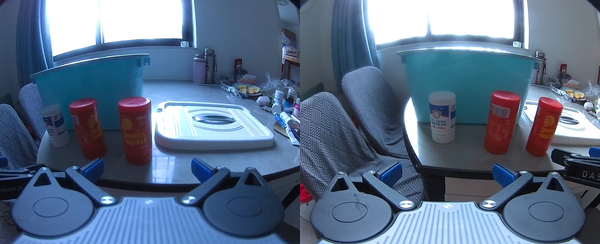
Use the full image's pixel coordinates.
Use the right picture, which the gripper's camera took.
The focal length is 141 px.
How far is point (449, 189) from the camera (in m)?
0.270
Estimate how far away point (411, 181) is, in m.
0.544
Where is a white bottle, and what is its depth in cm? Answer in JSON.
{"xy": [443, 116], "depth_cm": 24.8}
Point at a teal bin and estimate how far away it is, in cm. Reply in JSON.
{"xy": [469, 84], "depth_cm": 27.7}
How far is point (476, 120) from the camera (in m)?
0.331
